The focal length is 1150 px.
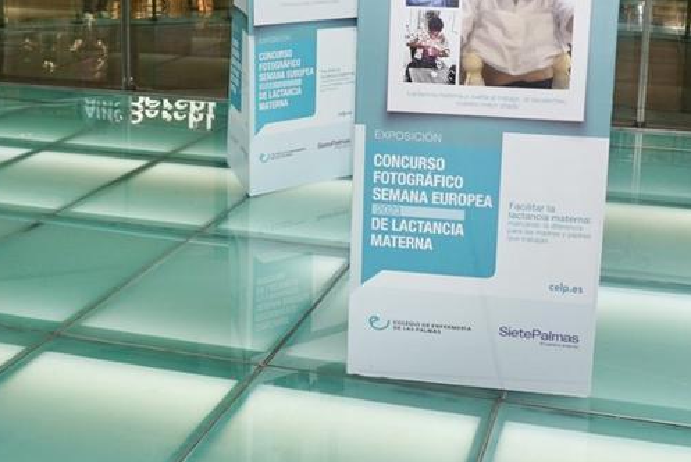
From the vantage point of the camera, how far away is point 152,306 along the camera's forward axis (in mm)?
4830

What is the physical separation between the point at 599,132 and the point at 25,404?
2130 mm

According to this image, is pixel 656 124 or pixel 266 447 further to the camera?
pixel 656 124

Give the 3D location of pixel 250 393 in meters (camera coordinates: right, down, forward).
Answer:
(-0.33, 0.56, 4.08)

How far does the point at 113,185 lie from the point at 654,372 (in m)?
3.52

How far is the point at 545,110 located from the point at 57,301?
2252 millimetres

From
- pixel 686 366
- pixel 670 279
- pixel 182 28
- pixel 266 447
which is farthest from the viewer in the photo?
pixel 182 28

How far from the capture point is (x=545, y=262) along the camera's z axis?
4.02 m

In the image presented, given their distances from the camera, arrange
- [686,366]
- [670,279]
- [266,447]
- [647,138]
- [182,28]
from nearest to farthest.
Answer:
[266,447] < [686,366] < [670,279] < [647,138] < [182,28]

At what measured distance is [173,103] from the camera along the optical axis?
31.0 ft

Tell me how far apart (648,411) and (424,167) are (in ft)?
3.66

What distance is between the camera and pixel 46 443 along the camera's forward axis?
3.66 meters

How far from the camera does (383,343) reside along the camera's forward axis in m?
4.19

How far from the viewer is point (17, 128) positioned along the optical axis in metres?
8.32

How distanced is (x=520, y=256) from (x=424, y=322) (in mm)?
418

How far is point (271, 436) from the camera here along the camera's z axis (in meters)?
3.77

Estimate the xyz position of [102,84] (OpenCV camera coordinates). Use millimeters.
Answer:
(-2162, -1299, 10047)

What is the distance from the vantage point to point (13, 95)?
9.64 meters

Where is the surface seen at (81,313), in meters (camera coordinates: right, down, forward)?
(-1.09, 0.34, 4.74)

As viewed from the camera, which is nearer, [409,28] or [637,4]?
[409,28]

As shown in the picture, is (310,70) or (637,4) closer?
(310,70)

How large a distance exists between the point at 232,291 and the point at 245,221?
1096 mm

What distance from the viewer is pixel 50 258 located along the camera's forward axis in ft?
17.7
